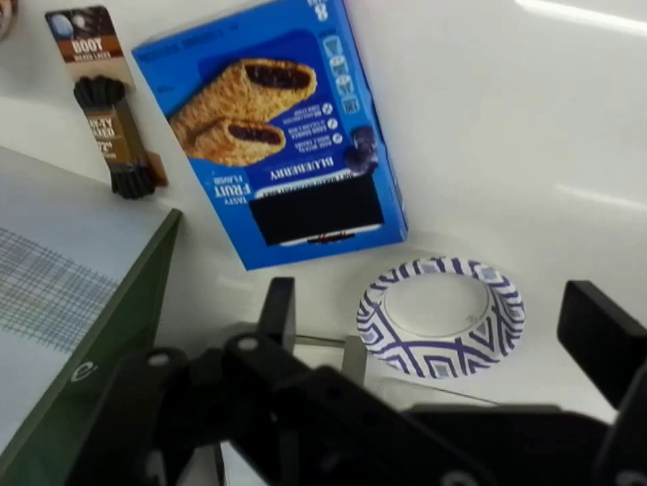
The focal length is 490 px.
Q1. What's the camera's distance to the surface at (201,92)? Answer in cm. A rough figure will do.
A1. Roughly 35 cm.

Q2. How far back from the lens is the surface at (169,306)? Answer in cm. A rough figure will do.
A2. Estimated at 54 cm.

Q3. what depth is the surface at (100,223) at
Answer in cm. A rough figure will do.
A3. Somewhere near 42 cm.

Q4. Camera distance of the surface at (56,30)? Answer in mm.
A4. Somewhere near 374 mm.

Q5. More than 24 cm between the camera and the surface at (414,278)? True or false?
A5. true

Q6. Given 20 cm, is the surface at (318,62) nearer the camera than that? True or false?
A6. false

